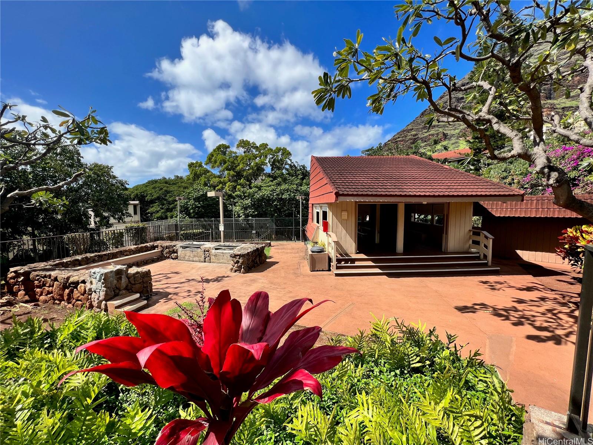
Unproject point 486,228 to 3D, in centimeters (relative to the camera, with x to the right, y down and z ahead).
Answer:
(861, 26, 1046)

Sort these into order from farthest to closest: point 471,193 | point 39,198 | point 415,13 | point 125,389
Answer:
point 471,193, point 39,198, point 415,13, point 125,389

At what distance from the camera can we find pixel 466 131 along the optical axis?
137 ft

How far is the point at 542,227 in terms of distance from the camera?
9.20 meters

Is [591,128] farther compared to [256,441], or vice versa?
[591,128]

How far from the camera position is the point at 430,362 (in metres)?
2.27

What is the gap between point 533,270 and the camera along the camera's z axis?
8.07 m

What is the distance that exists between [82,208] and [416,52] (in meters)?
16.8

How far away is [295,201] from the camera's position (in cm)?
1931

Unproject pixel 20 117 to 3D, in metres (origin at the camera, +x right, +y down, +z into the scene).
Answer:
(-5.62, -2.13, 4.70)

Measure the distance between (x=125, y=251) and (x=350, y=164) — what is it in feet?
36.7

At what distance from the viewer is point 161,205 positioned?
1136 inches

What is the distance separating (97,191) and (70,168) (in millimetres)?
1567

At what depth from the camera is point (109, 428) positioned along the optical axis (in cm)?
144

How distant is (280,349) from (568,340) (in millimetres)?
5503

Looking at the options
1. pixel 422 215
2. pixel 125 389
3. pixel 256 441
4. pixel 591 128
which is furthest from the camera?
pixel 422 215

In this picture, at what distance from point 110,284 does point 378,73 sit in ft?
23.7

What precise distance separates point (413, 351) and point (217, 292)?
537 centimetres

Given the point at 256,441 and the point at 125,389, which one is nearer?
the point at 256,441

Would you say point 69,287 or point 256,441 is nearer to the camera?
point 256,441

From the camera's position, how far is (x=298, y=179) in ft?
71.1

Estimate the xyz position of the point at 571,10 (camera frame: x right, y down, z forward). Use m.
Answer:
(3.13, -2.41, 2.63)

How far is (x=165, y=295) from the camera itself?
6.54 m
